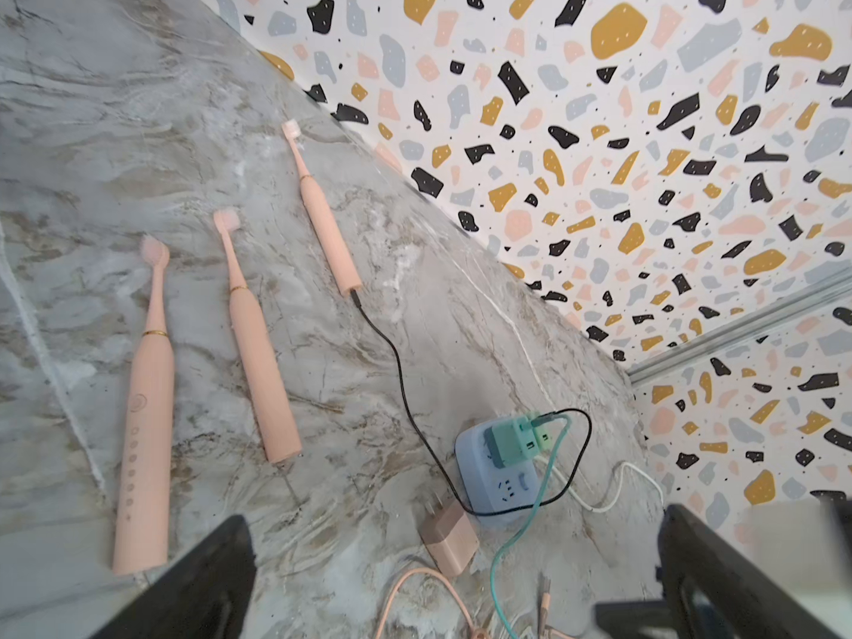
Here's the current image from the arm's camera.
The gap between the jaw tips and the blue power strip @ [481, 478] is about thirteen inches.
